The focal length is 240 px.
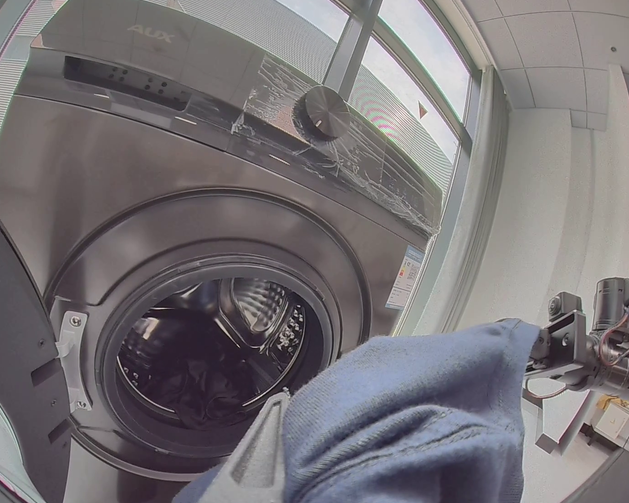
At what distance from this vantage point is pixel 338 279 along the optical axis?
0.318 m

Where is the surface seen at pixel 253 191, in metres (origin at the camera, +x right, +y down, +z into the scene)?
(-0.058, -0.059, 0.224)

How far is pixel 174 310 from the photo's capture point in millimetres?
460

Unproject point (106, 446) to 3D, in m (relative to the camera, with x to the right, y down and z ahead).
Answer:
(-0.269, 0.253, 0.173)

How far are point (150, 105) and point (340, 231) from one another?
238 mm

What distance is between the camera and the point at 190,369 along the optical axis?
0.375 metres

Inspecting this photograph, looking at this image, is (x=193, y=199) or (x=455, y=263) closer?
(x=193, y=199)

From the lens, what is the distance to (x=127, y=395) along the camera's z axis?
8.78 inches

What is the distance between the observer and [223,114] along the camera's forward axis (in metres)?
0.183

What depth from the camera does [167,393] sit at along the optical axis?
0.322 m

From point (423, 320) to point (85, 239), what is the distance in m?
2.025

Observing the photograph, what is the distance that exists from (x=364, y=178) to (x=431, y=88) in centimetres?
177.5

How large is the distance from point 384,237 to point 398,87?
1472 millimetres

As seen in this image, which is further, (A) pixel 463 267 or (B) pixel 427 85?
(A) pixel 463 267

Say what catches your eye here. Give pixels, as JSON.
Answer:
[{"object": "shirt", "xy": [400, 432]}]

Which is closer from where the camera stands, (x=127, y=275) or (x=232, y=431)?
(x=127, y=275)

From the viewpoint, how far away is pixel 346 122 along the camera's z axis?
24.6cm

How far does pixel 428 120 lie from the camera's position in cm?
156.5
